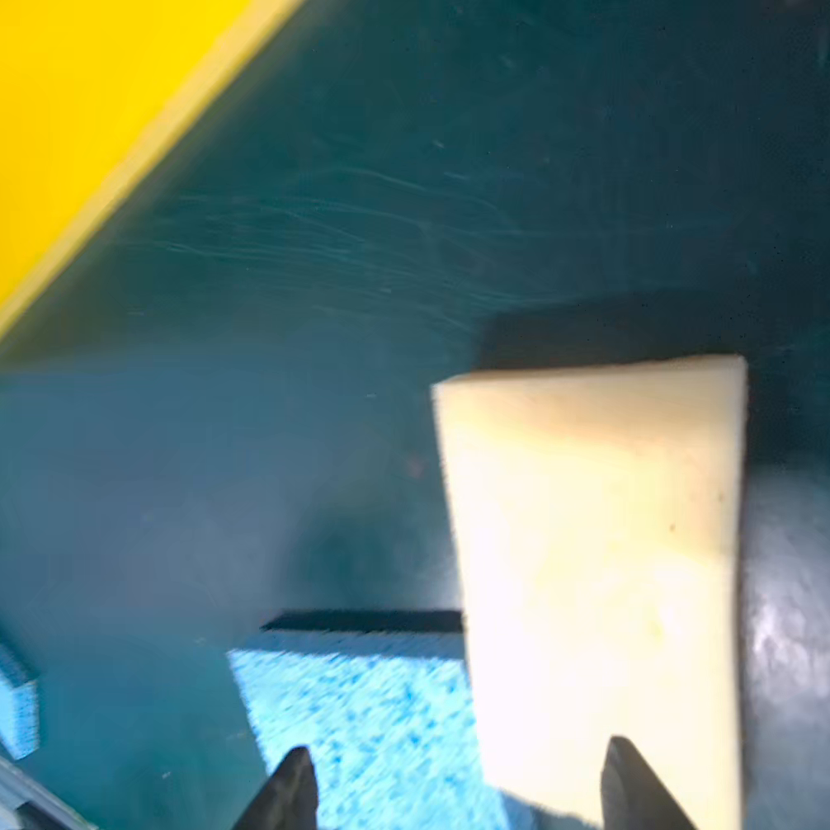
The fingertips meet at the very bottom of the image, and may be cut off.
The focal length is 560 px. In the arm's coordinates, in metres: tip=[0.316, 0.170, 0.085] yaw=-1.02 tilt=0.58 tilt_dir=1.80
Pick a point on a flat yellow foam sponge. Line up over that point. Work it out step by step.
Flat yellow foam sponge: pixel (595, 558)
Where the gripper would land: (553, 619)
Offset right in the image: about 0.009 m
Offset up in the image: about 0.018 m
Image right, in the arm's axes = (cos(yaw), sin(yaw)) = (cos(-1.02), sin(-1.02)) = (0.523, -0.852)
Image up, in the arm's axes = (-sin(yaw), cos(yaw)) = (0.852, 0.523)
Move = offset right * image right + offset up * image up = 0.009 * (0.523, -0.852) + 0.018 * (0.852, 0.523) = (0.020, 0.002) m
New position = tip + move = (0.316, 0.170) + (0.020, 0.002) = (0.336, 0.172) m
Distance to move = sqrt(0.020^2 + 0.002^2) = 0.02010 m
Lined up before the move (within 0.02 m)? 0.02010 >= 0.02, so no
